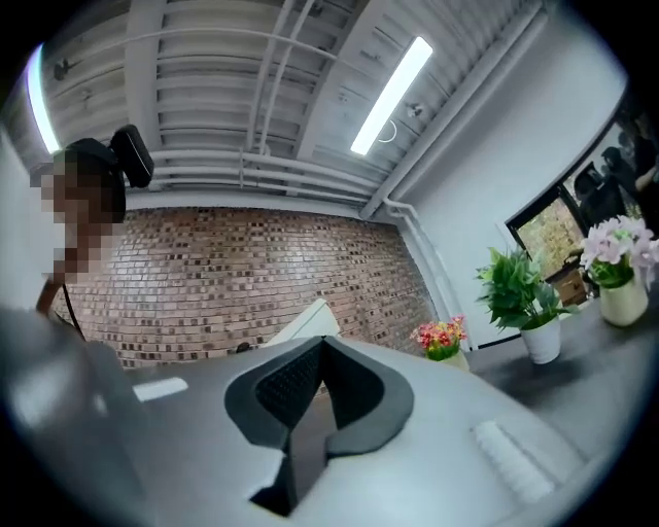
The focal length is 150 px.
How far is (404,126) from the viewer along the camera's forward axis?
62.12 inches

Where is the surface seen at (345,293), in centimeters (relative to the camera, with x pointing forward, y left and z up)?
(156.5, -18.9, -34.4)

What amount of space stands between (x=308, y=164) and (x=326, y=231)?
810 millimetres

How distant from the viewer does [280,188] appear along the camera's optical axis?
1654mm

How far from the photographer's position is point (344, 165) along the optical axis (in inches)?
80.75

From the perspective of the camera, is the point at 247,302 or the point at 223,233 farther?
the point at 223,233

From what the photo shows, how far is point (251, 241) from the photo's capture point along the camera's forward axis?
1.431m

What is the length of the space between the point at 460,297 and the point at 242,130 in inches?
131.62

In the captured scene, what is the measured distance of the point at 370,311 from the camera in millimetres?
1573

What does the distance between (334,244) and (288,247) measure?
555 millimetres

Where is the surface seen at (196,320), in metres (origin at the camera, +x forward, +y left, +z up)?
(0.905, 0.972, -0.447)

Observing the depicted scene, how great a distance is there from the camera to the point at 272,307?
121.6 cm

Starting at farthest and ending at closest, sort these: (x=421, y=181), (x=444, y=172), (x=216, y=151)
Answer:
(x=421, y=181), (x=444, y=172), (x=216, y=151)

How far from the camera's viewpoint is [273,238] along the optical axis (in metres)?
1.548

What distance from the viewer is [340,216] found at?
2166 millimetres

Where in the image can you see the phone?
(310, 321)

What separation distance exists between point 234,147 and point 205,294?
165.2 centimetres

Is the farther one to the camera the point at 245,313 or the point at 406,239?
the point at 406,239
